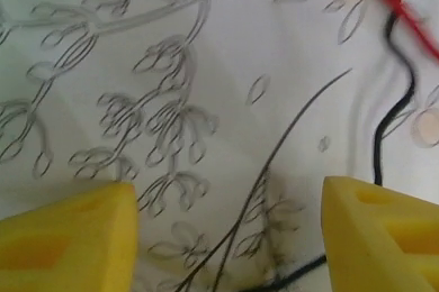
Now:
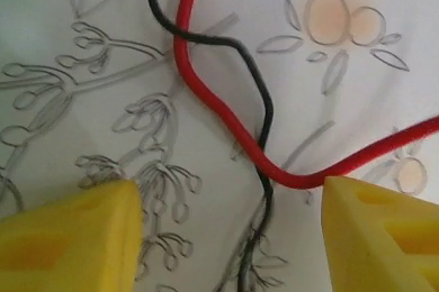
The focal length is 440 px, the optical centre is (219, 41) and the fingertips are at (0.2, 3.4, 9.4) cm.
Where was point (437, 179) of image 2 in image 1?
out of view
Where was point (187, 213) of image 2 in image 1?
[204, 153]
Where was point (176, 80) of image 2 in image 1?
[194, 23]
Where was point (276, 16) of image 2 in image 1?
out of view
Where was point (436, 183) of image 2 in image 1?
out of view
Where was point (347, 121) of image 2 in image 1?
[365, 70]
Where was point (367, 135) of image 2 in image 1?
[386, 83]
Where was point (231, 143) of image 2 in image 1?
[248, 87]
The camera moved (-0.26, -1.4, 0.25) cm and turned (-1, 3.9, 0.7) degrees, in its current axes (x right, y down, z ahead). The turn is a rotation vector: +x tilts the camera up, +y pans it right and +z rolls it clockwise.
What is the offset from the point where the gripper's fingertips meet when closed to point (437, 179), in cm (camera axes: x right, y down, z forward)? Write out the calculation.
Same point in image 1: out of view, so can't triangulate
Depth by eye: about 10.4 cm
Right of the camera = (x - centre x) * depth / focal length = (437 - 219) * 10.4 / 440 = 5.2 cm
Down from the camera = (y - centre y) * depth / focal length = (179 - 41) * 10.4 / 440 = 3.3 cm
Offset = (right, down, depth) - fingertips = (5.2, 3.3, 10.4) - (0.2, 3.4, 9.4) = (5.0, -0.1, 1.0) cm
Would the fingertips close on that exact spot? no
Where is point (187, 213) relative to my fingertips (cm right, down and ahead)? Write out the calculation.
Same point in image 1: (204, 153)
Lens distortion: small
Without the rotation = (204, 153) rotated by (1, -3.9, -0.7) degrees = (175, 146)
Parallax in y = 146 - 213 = -67 px
Pixels from centre = 146 - 41 = 105 px
Depth = (focal length * move down - pixels from centre * move ahead) / parallax = (440 * (-1.4) - 105 * 0.25) / (-67) = (-616 - 26.25) / (-67) = -642.25 / (-67) = 9.6 cm
Right of the camera = (x - centre x) * depth / focal length = (187 - 219) * 9.6 / 440 = -0.7 cm
Down from the camera = (y - centre y) * depth / focal length = (213 - 41) * 9.6 / 440 = 3.8 cm
Offset = (right, down, depth) - fingertips = (-0.7, 3.8, 9.6) - (0.2, 3.4, 9.4) = (-0.9, 0.4, 0.2) cm
Would the fingertips close on that exact spot? yes
